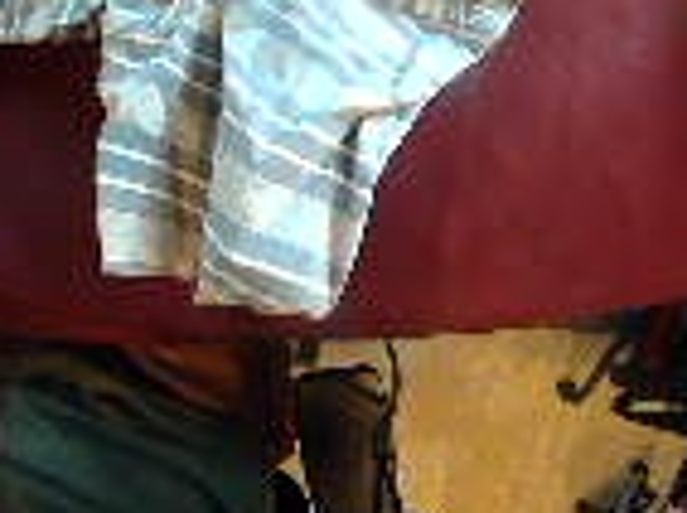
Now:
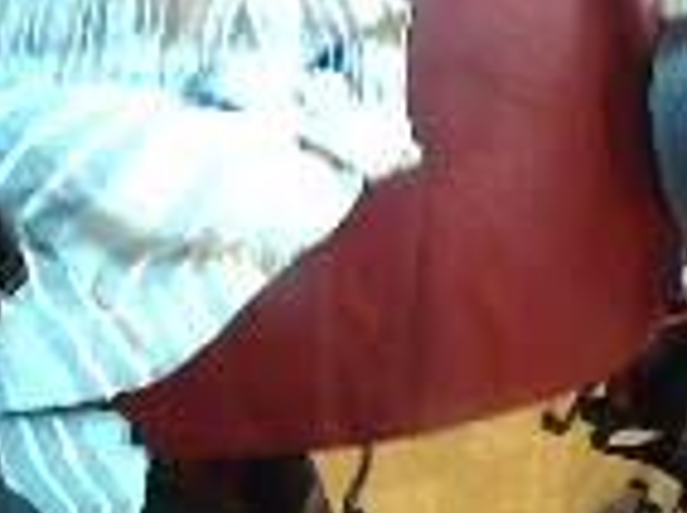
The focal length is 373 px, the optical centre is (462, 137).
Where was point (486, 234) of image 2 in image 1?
[615, 102]
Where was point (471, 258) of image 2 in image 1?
[603, 122]
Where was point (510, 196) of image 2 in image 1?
[635, 72]
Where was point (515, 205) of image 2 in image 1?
[638, 82]
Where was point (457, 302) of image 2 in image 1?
[588, 164]
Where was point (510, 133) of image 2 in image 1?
[635, 15]
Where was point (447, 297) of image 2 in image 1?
[580, 156]
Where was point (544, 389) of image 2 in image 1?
[647, 286]
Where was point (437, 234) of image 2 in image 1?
[576, 89]
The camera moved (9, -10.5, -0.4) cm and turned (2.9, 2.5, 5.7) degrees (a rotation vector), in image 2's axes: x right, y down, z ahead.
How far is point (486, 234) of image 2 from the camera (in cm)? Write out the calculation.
In image 1: (615, 102)
Lens distortion: too large to triangulate
Depth by eye ≈ 30.2 cm
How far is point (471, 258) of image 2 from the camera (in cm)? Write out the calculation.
In image 1: (603, 122)
Lens distortion: small
Without the rotation = (603, 122) rotated by (-2.9, -2.5, -5.7) degrees = (583, 128)
Parallax in y = 128 − 258 = -130 px
Pixels from centre = 128 − 137 = -9 px
Depth = (focal length × move down − pixels from centre × move ahead) / parallax = (373 × (-10.5) − (-9) × (-0.4)) / (-130) = (-3916.5 − 3.6) / (-130) = -3920.1 / (-130) = 30.2 cm
